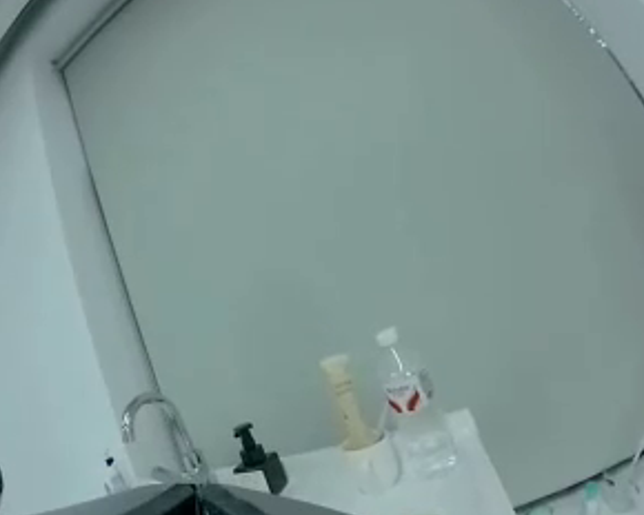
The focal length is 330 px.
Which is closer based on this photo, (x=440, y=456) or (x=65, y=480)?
(x=440, y=456)

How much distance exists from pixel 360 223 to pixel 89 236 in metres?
0.807

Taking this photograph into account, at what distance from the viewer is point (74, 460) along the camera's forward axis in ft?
2.287

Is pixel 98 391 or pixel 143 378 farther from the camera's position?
pixel 143 378

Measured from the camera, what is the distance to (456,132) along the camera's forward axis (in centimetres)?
81.5

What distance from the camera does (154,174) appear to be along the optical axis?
3.185 ft

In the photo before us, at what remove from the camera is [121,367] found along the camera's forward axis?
776mm

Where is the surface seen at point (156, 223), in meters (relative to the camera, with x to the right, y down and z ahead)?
(-0.492, -0.121, 0.948)

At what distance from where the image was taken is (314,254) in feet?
2.765

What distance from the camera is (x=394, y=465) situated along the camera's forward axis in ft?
1.531

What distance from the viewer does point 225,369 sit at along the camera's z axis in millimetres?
846

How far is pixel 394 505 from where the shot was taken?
0.407 meters

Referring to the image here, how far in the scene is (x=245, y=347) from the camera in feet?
2.762

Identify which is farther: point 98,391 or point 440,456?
point 98,391

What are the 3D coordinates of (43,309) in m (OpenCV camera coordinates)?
(-0.848, 0.133, 0.787)

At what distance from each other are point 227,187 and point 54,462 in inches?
41.99

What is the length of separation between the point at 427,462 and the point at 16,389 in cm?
129.4

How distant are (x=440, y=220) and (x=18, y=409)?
4.794ft

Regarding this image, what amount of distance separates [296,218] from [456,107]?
0.466 meters

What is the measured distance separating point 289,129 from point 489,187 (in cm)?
49.4

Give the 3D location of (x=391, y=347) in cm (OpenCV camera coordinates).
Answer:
(10.5, 12.6, 49.5)
